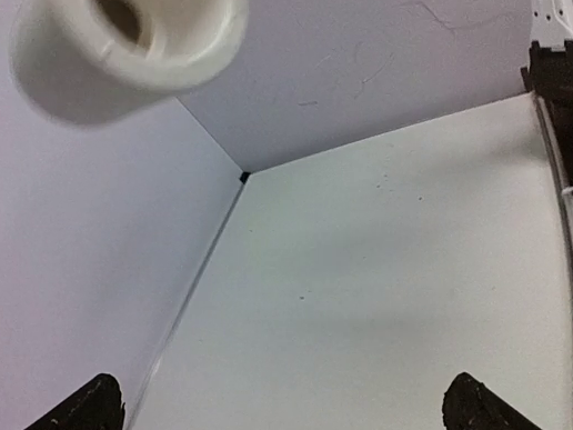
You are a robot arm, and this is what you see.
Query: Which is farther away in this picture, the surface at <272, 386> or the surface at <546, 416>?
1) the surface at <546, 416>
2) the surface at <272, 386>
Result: 2
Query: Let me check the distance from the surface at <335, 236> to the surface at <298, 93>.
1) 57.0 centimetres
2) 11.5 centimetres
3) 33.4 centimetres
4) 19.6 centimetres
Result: 3
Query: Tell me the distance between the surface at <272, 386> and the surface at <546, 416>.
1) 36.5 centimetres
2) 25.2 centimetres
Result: 1
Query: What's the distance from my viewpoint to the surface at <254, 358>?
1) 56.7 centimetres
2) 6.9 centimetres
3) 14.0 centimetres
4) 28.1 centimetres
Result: 1
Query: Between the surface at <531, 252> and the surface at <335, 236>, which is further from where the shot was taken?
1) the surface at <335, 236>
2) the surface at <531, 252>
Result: 1
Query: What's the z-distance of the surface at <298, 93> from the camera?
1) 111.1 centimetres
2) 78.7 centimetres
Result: 2
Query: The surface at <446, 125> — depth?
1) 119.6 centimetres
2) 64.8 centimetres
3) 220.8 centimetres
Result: 2
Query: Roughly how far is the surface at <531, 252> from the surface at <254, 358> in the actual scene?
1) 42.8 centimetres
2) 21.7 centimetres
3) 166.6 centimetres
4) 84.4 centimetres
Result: 1
